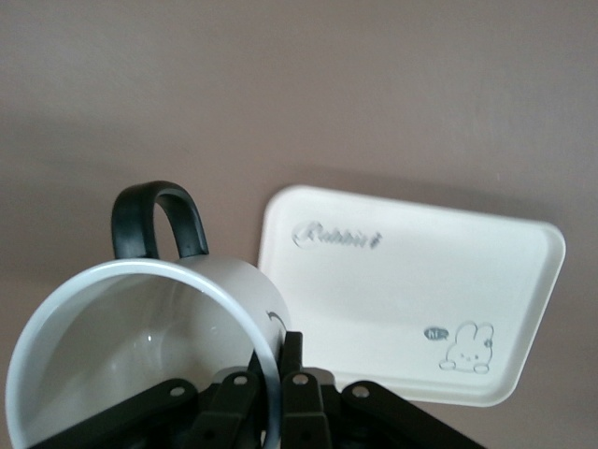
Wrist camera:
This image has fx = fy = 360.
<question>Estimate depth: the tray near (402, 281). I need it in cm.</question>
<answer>Estimated at 37.3 cm.</answer>
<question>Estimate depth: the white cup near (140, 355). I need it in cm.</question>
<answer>Estimated at 18.0 cm.</answer>
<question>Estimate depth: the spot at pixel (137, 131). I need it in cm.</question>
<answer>Estimated at 32.7 cm.</answer>
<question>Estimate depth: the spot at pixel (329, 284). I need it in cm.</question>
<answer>Estimated at 37.0 cm.</answer>
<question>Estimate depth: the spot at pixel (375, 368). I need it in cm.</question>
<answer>Estimated at 39.8 cm.</answer>
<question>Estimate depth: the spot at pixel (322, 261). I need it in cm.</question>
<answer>Estimated at 36.3 cm.</answer>
